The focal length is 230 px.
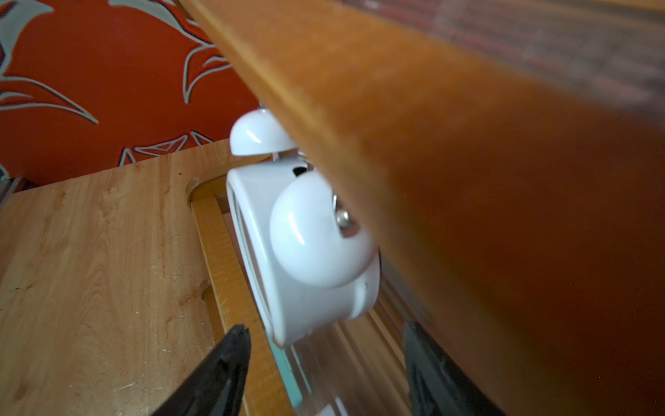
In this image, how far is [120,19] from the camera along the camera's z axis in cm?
38.6

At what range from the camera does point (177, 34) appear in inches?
16.87

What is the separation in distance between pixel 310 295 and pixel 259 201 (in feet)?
0.119

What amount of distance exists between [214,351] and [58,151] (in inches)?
25.38

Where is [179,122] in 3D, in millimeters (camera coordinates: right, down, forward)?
(-329, -168, 524)

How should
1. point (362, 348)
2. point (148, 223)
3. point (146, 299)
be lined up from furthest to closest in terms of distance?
point (148, 223) → point (146, 299) → point (362, 348)

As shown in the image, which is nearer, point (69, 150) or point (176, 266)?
point (176, 266)

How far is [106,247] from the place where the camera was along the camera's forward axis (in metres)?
0.355

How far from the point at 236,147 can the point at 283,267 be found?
5.1cm

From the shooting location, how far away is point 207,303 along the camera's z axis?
0.276 m

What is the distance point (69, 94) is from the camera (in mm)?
418

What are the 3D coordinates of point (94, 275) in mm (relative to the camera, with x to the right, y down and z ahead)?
(-324, 96, 326)

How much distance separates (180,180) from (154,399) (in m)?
0.327

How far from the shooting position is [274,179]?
0.092 meters

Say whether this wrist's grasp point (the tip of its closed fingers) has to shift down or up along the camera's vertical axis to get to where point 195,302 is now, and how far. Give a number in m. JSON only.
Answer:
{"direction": "down", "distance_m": 0.070}

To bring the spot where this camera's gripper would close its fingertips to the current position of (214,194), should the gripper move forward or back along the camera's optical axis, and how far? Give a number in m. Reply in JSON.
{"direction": "forward", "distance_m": 0.105}

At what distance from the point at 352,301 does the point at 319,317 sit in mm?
14

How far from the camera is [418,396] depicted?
8.4cm

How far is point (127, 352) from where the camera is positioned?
267 mm

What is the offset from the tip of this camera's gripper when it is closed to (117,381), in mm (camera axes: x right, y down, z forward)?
(-224, 128, 155)

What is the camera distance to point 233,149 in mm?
98

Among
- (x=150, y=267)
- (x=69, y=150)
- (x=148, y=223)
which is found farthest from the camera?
(x=69, y=150)

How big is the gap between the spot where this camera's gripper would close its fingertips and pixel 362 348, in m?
0.206

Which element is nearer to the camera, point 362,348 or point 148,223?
point 362,348

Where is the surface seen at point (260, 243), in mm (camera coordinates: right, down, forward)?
(-22, 13, 79)

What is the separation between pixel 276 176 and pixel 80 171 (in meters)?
0.653

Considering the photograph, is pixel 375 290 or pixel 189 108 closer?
pixel 375 290
